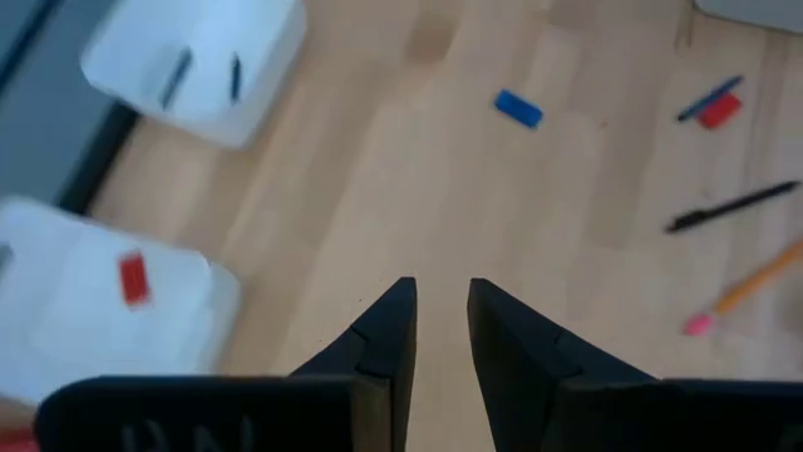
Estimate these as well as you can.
gap between jaw tips and the red eraser at <133, 279>?
15.3 inches
